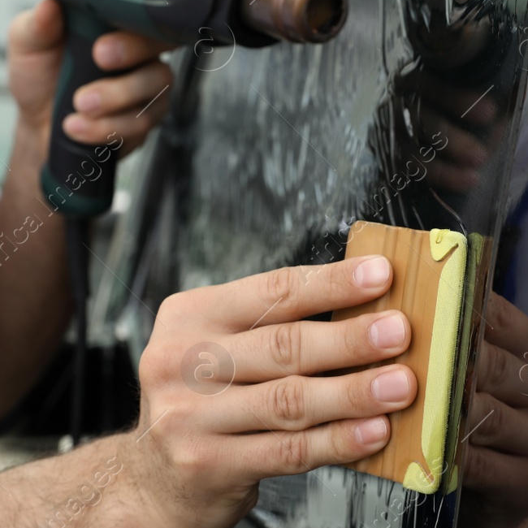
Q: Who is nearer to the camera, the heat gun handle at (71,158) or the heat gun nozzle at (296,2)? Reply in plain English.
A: The nearer one is the heat gun nozzle.
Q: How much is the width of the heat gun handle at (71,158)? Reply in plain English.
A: roughly 4.7 cm
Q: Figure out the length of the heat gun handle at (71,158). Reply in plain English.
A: 14.2 cm.
